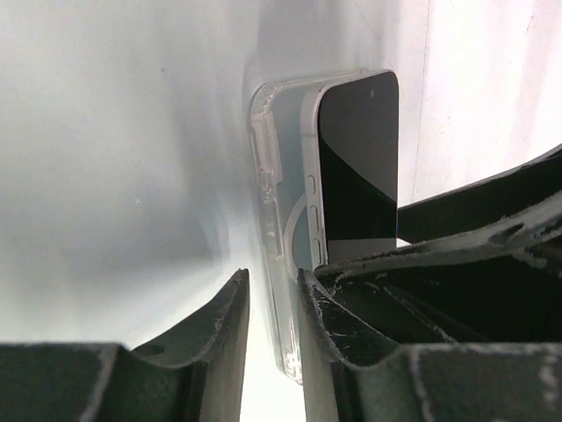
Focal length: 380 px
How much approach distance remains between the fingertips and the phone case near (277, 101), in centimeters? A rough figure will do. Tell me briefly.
To be level with the phone case near (277, 101), the gripper must still advance 5cm.
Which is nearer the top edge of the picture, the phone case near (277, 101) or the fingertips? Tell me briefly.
The phone case near (277, 101) is nearer the top of the picture than the fingertips.
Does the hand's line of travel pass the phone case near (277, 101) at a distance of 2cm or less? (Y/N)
N
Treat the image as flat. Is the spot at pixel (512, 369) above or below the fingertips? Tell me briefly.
In the image, the spot at pixel (512, 369) is below the fingertips.
